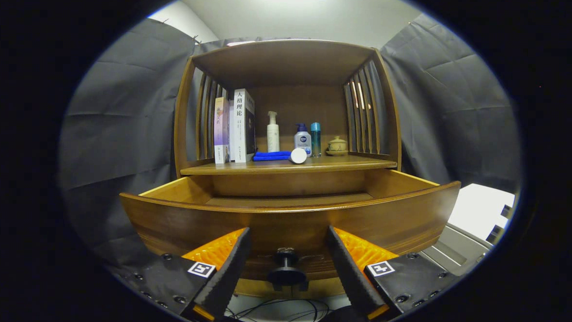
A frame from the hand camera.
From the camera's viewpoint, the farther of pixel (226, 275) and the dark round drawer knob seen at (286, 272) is the dark round drawer knob seen at (286, 272).
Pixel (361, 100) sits 489mm from the camera.
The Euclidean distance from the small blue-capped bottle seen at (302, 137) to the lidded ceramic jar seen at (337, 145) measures 132mm.
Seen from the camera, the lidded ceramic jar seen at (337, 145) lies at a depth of 560mm.
